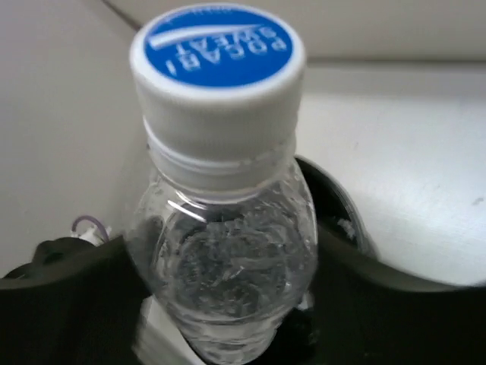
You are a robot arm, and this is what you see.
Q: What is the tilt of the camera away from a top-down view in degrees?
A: about 36 degrees
